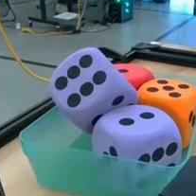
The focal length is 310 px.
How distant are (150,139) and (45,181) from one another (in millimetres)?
141

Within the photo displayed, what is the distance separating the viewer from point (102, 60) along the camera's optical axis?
0.368 metres

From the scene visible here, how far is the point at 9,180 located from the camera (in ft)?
1.313

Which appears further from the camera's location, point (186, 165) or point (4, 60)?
point (4, 60)

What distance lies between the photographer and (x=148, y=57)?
0.782 metres

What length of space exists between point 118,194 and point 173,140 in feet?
0.276

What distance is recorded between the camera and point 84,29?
4.314 m

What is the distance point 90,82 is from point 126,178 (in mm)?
117

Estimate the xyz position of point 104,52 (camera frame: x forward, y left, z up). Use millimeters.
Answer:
(746, -18, 107)

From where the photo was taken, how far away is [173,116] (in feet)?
1.246

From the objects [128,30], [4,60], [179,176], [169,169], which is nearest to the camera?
[179,176]

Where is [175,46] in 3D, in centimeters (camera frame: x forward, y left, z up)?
(84.2, -21.5, 14.4)

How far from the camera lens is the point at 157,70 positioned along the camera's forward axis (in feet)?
2.352

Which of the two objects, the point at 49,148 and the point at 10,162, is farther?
the point at 10,162

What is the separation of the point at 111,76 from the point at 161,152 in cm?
10.4

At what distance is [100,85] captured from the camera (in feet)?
1.169

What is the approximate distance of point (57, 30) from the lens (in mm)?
4272

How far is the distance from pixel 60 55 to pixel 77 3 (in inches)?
54.68

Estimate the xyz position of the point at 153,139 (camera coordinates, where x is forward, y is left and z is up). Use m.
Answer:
(0.319, -0.058, -0.044)

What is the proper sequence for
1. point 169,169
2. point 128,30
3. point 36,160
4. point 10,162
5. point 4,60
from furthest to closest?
1. point 128,30
2. point 4,60
3. point 10,162
4. point 36,160
5. point 169,169

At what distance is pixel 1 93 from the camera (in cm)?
270.3

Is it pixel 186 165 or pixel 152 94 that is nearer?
pixel 186 165

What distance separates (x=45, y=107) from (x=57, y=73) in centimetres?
16.6
